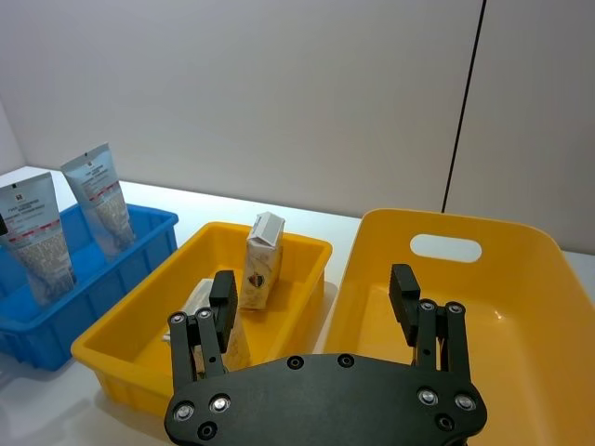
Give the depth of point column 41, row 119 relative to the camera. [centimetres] The camera is 80.2 centimeters from point column 41, row 119.
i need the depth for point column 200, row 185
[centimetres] The depth is 74.6 centimeters.
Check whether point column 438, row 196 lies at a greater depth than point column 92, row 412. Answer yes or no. Yes
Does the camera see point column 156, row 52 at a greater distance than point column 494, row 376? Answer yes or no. Yes
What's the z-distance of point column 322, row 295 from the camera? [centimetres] 46.1 centimeters from the camera.
